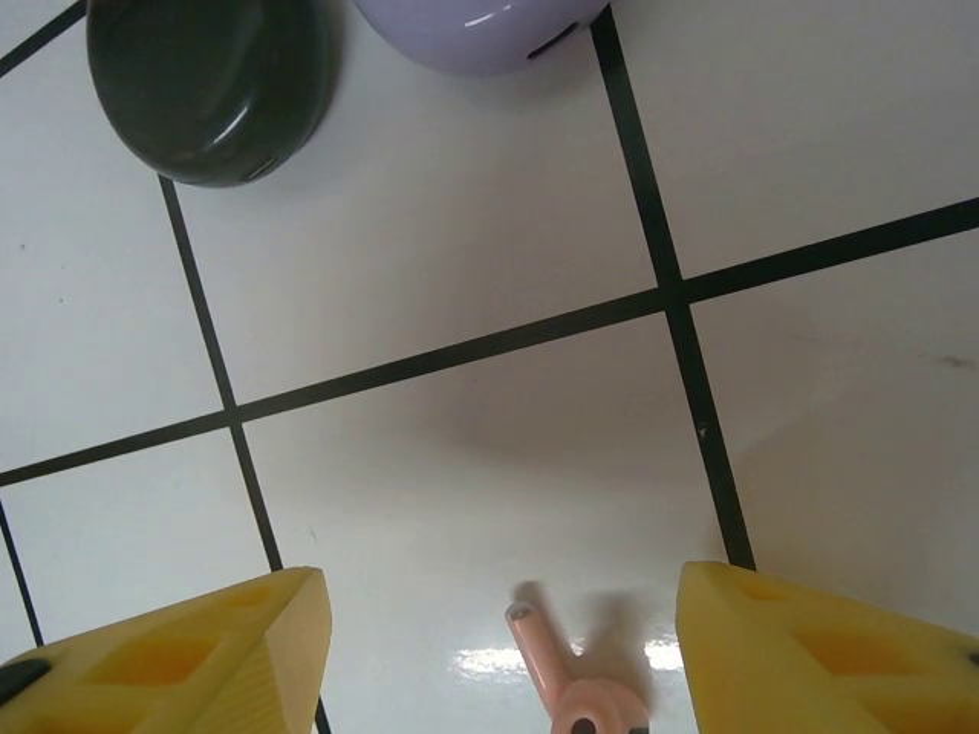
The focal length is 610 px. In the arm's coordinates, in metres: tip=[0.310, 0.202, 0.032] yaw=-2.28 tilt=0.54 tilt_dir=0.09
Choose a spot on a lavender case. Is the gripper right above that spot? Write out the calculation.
Lavender case: pixel (476, 23)
Where the gripper would land: (547, 546)
Error right in the image: about -0.003 m
Error up in the image: about 0.087 m
Image right, in the arm's axes = (cos(yaw), sin(yaw)) = (cos(-2.28), sin(-2.28)) = (-0.651, -0.759)
Image up, in the arm's axes = (-sin(yaw), cos(yaw)) = (0.759, -0.651)
Move = error right * image right + error up * image up = -0.003 * (-0.651, -0.759) + 0.087 * (0.759, -0.651) = (0.068, -0.054) m
New position = tip + move = (0.310, 0.202) + (0.068, -0.054) = (0.378, 0.148) m
Distance to move = sqrt(0.068^2 + (-0.054)^2) = 0.087 m
Lined up (within 0.02 m)? 0.087 >= 0.02, so no
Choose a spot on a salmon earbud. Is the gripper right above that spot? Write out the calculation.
Salmon earbud: pixel (554, 679)
Where the gripper would land: (547, 546)
Error right in the image: about 0.001 m
Error up in the image: about -0.026 m
Image right, in the arm's axes = (cos(yaw), sin(yaw)) = (cos(-2.28), sin(-2.28)) = (-0.651, -0.759)
Image up, in the arm's axes = (-sin(yaw), cos(yaw)) = (0.759, -0.651)
Move = error right * image right + error up * image up = 0.001 * (-0.651, -0.759) + (-0.026) * (0.759, -0.651) = (-0.020, 0.016) m
New position = tip + move = (0.310, 0.202) + (-0.020, 0.016) = (0.290, 0.218) m
Distance to move = sqrt((-0.020)^2 + 0.016^2) = 0.026 m
Lined up (within 0.02 m)? 0.026 >= 0.02, so no
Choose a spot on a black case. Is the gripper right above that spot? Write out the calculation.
Black case: pixel (207, 84)
Where the gripper would land: (547, 546)
Error right in the image: about -0.057 m
Error up in the image: about 0.086 m
Image right, in the arm's axes = (cos(yaw), sin(yaw)) = (cos(-2.28), sin(-2.28)) = (-0.651, -0.759)
Image up, in the arm's axes = (-sin(yaw), cos(yaw)) = (0.759, -0.651)
Move = error right * image right + error up * image up = -0.057 * (-0.651, -0.759) + 0.086 * (0.759, -0.651) = (0.102, -0.013) m
New position = tip + move = (0.310, 0.202) + (0.102, -0.013) = (0.412, 0.189) m
Distance to move = sqrt(0.102^2 + (-0.013)^2) = 0.103 m
Lined up (within 0.02 m)? 0.103 >= 0.02, so no
